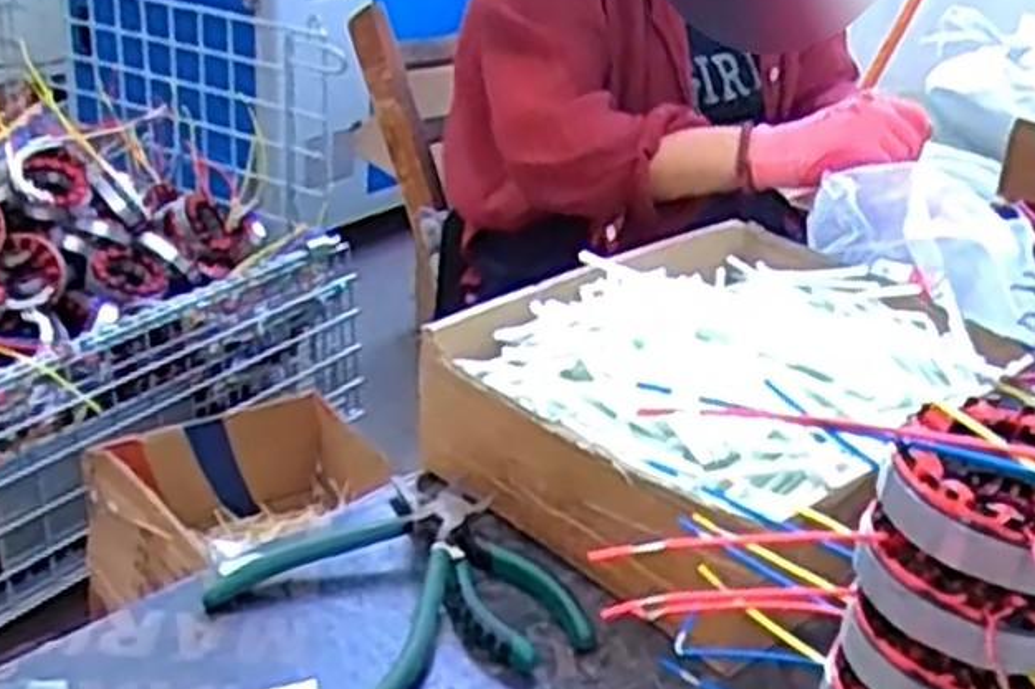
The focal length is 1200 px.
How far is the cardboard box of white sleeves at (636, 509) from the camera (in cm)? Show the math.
Opposite edges: (430, 471), (867, 471)
Actual span ≈ 26.2 cm
Span in pixels = 867 - 430 = 437 px
Depth = focal length × actual span / span in pixels = 1200 × 26.2 / 437 = 71.9 cm
